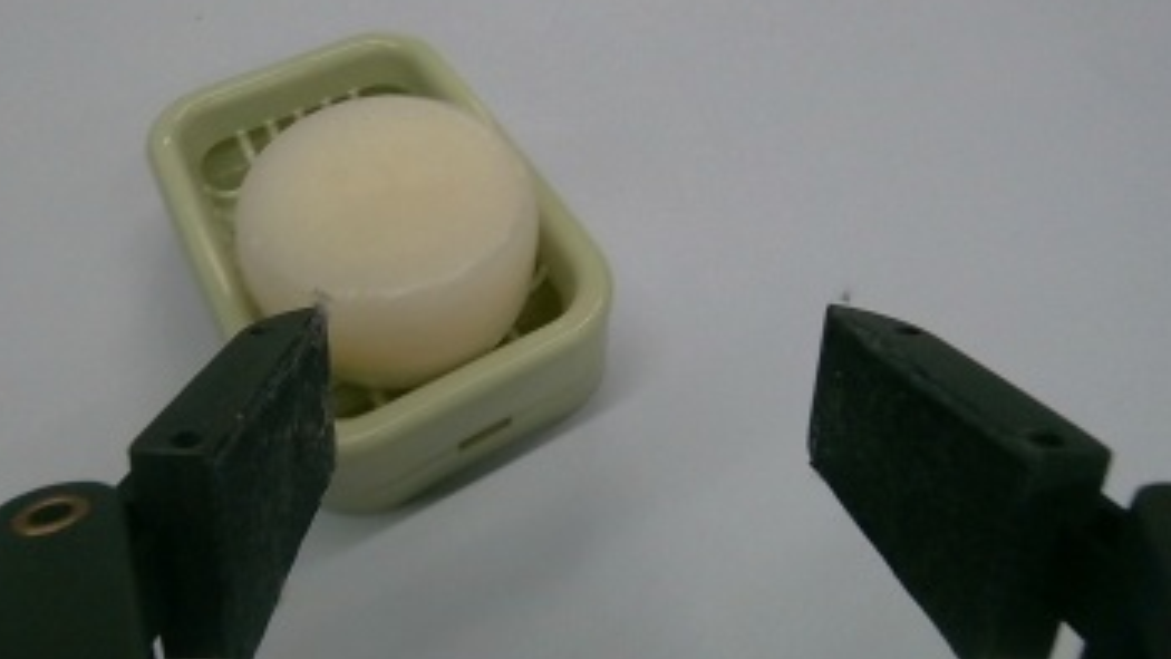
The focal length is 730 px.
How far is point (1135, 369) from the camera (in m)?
0.19
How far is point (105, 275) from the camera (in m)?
0.20
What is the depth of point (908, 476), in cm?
8.1
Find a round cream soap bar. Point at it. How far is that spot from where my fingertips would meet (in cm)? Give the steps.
Where the fingertips would meet: pixel (557, 359), depth ≈ 11.4 cm
Round cream soap bar: pixel (389, 209), depth ≈ 15.4 cm
Forward = object depth − fingertip depth = 15.4 − 11.4 = 4.0 cm
Right of the fingertips ≈ -3.2 cm
Down from the fingertips ≈ -2.9 cm
Distance = √(forward² + right² + down²) = √(4.0² + (-3.2)² + (-2.9)²) = 5.9 cm
